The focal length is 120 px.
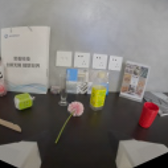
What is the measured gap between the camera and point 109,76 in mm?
692

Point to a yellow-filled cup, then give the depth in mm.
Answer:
[98, 97], 483 mm

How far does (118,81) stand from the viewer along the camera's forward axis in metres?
0.713

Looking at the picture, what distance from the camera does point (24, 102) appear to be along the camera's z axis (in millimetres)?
428

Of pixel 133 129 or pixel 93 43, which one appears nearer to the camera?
pixel 133 129

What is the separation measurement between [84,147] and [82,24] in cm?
57.8

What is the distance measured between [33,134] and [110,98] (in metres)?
0.450

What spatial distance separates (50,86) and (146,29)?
0.716 m

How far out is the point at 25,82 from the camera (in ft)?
1.837

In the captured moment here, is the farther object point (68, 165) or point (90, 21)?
point (90, 21)

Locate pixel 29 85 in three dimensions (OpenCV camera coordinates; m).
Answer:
(-0.288, 0.010, 0.569)

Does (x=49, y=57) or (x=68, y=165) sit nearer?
(x=68, y=165)

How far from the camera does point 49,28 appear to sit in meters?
0.519

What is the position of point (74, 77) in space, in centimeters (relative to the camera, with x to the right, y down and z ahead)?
(-5.2, -3.7, 65.3)

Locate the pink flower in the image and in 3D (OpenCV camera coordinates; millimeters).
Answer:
(76, 109), at (-30, 99, 445)

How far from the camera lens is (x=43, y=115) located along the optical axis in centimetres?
42.7

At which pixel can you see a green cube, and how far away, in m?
(24, 101), 0.426 m

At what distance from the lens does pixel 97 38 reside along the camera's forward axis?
0.609 meters

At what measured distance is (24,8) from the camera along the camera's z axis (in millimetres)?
491

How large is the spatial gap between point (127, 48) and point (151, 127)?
0.470 meters

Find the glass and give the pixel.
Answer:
(62,95)
